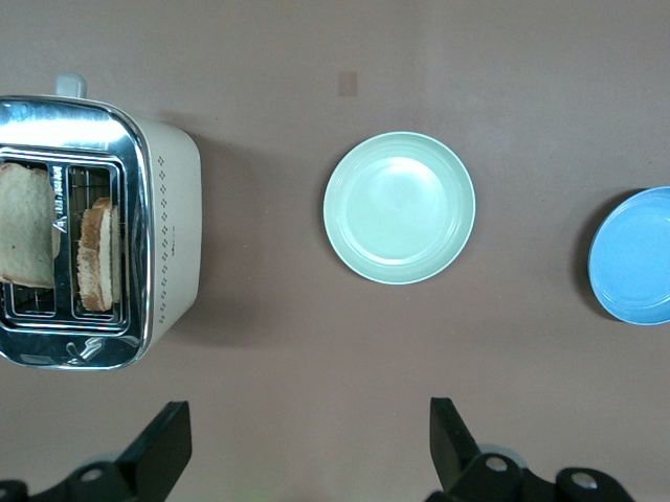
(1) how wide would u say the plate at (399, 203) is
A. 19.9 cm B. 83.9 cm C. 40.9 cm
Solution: A
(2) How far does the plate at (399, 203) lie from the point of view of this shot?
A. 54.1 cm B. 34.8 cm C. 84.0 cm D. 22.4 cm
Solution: A
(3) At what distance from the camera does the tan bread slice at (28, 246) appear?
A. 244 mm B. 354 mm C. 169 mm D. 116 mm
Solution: B
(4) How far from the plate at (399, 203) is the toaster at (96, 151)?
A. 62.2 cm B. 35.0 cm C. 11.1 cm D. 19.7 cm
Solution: B
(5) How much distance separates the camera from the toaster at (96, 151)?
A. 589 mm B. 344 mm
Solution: B
